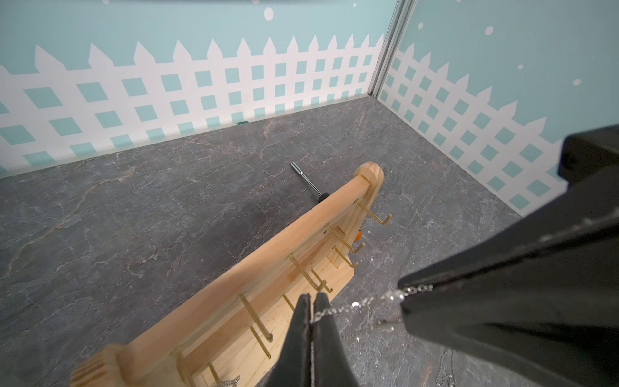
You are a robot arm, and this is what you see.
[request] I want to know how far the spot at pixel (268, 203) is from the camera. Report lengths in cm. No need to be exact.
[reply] 40
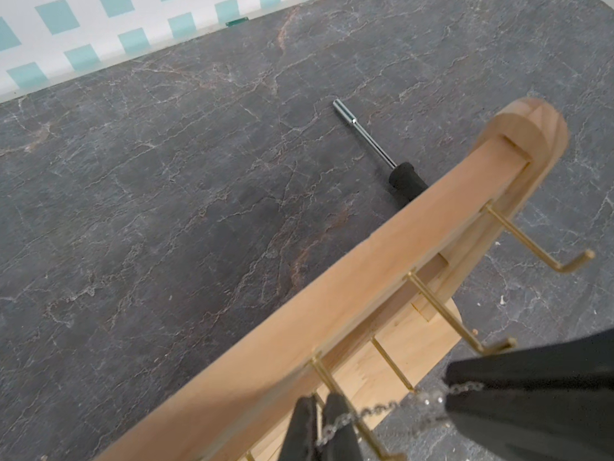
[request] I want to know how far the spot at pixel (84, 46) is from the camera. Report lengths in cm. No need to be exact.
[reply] 43
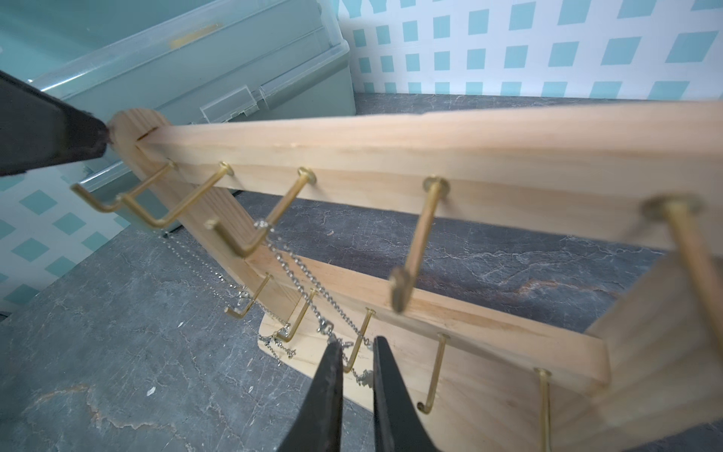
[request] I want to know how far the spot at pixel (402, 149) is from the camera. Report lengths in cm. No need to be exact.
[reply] 6
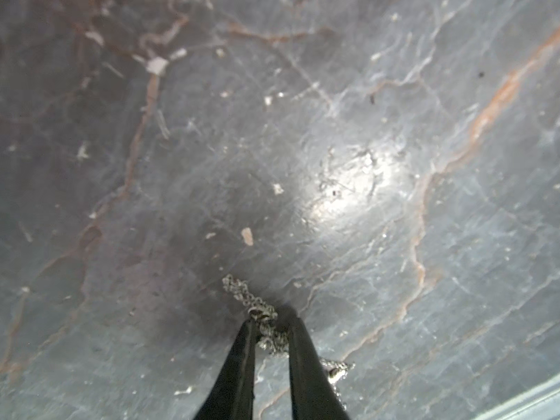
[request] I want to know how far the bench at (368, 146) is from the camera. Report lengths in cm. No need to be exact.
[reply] 8
